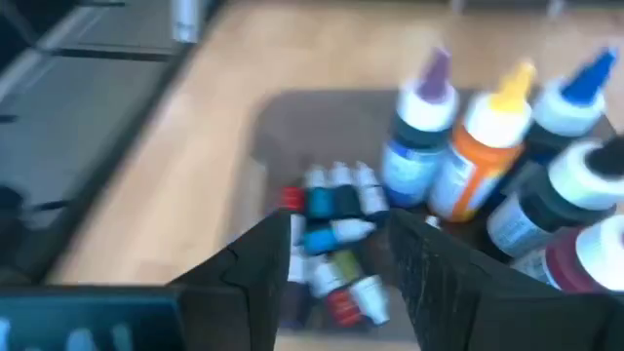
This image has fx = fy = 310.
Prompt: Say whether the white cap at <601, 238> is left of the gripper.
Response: Nope.

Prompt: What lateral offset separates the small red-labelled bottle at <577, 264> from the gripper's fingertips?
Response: Right: 9.0 centimetres.

